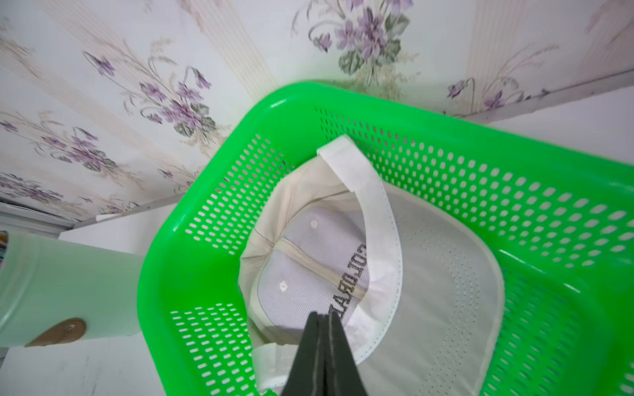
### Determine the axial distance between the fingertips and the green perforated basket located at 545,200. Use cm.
6.5cm along the approach axis.

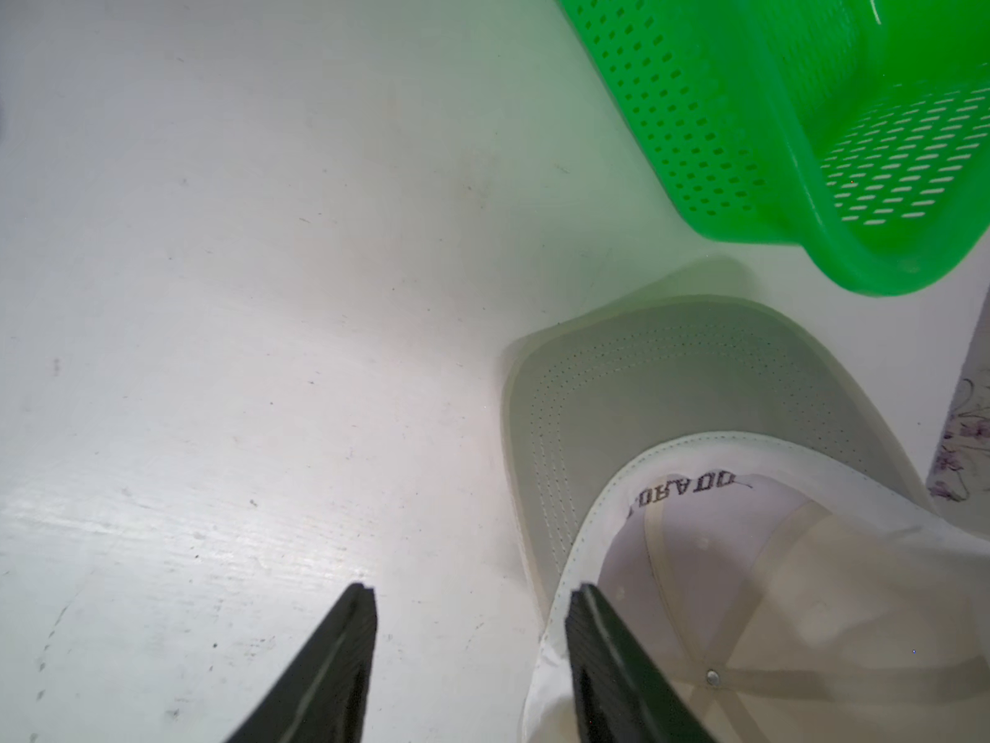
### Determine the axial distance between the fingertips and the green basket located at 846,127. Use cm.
24.0cm along the approach axis.

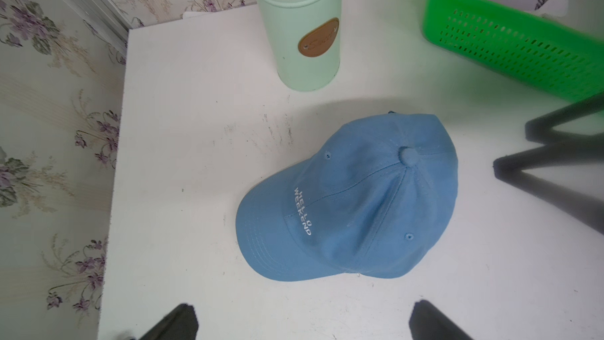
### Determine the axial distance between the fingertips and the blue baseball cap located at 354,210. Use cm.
10.7cm along the approach axis.

